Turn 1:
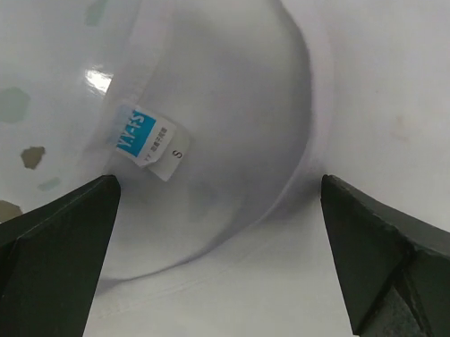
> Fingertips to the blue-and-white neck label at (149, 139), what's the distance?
About 34 millimeters.
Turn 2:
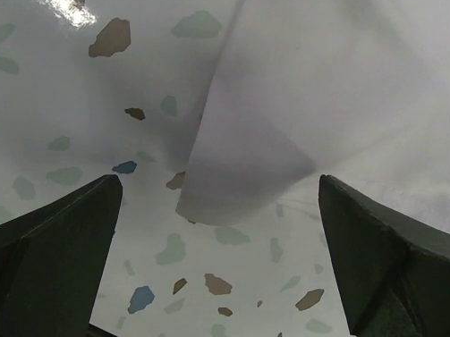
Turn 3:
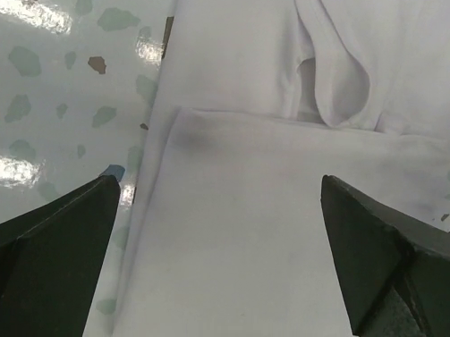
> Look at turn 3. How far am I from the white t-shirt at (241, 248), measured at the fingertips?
Something like 115 millimeters.
